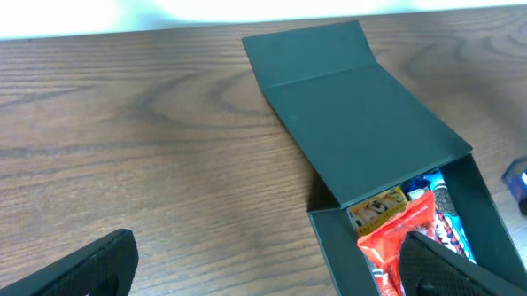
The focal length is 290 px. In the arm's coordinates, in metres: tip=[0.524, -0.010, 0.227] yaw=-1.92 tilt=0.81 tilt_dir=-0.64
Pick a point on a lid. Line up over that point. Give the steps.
Lid: pixel (373, 139)
Going straight down, the gripper lands at: (200, 238)
Gap right in the image ≈ 0.183 m
Gap up in the image ≈ 0.112 m
Image right, in the arm's axes = (cos(yaw), sin(yaw)) = (cos(-1.92), sin(-1.92)) = (-0.342, -0.940)
Image up, in the arm's axes = (-sin(yaw), cos(yaw)) = (0.940, -0.342)
Move = gap right × image right + gap up × image up = 0.183 × (-0.342, -0.940) + 0.112 × (0.940, -0.342) = (0.043, -0.210) m
Target = tip + move = (0.524, -0.010) + (0.043, -0.210) = (0.567, -0.220) m
Length of the move = √(0.043² + (-0.210)²) = 0.214 m
Lined up already (within 0.02 m)? 0.214 ≥ 0.02, so no
